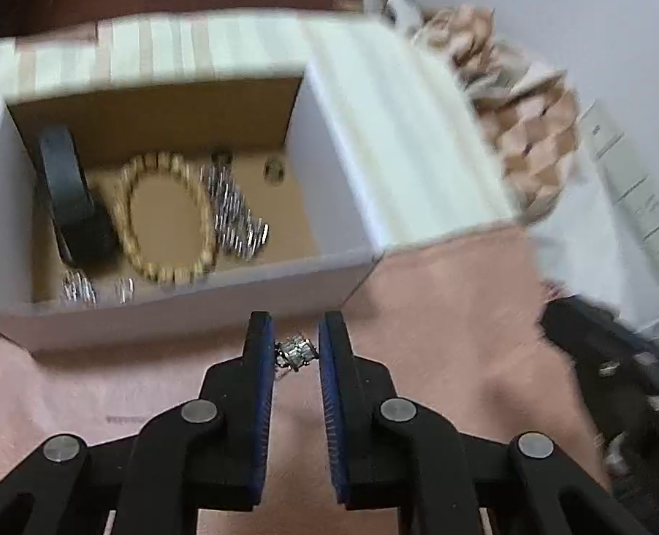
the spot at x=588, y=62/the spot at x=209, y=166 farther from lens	spot at x=588, y=62
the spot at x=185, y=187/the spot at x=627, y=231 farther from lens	spot at x=627, y=231
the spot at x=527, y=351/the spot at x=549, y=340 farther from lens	spot at x=527, y=351
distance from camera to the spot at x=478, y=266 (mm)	295
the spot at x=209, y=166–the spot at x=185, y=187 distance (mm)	22
